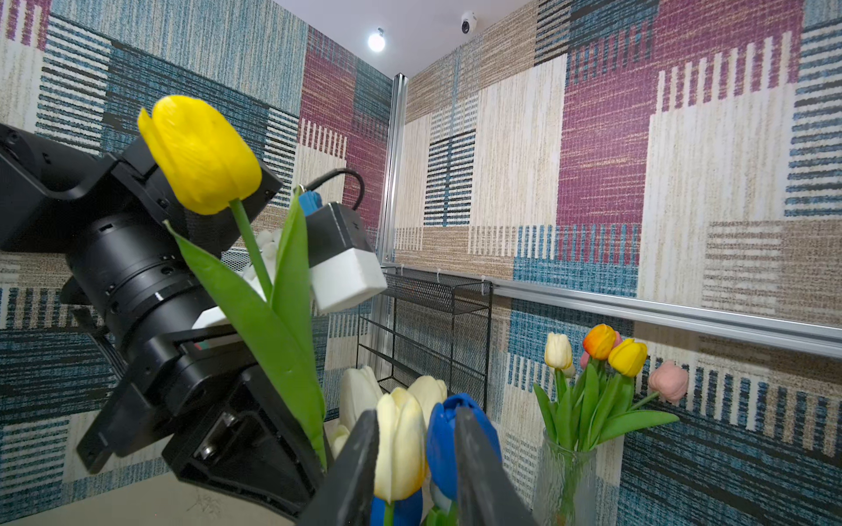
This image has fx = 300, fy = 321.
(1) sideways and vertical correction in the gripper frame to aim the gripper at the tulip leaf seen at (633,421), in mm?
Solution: 273 millimetres right, then 247 millimetres down
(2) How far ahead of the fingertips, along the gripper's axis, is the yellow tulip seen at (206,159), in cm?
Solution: Roughly 6.9 centimetres
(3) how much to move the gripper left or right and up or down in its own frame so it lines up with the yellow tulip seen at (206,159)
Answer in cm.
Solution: 8.7 centimetres left, then 6.6 centimetres up
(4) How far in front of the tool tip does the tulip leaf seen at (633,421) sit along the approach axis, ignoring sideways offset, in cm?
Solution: Roughly 18.1 centimetres
